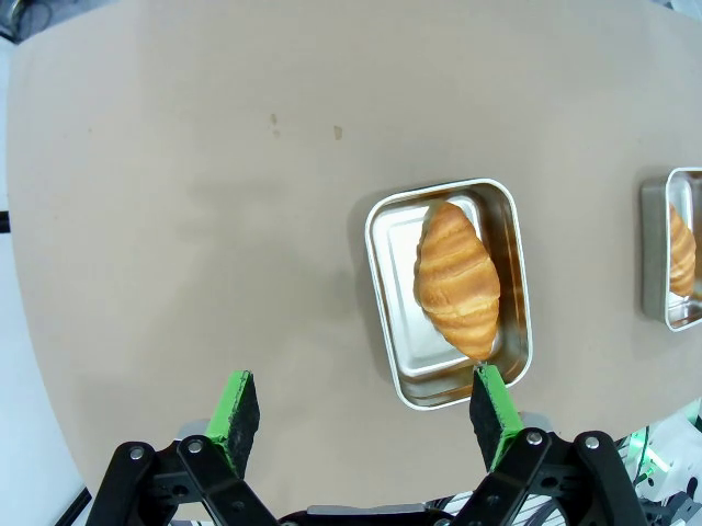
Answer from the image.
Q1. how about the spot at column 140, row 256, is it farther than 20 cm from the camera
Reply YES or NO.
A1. YES

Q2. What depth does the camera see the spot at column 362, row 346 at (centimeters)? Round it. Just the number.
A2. 37

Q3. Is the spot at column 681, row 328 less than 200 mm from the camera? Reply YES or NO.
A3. NO

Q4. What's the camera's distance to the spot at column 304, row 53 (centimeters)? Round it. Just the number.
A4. 33

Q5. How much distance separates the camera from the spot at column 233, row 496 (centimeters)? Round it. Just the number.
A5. 8

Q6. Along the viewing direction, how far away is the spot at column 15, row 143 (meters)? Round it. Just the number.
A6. 0.31

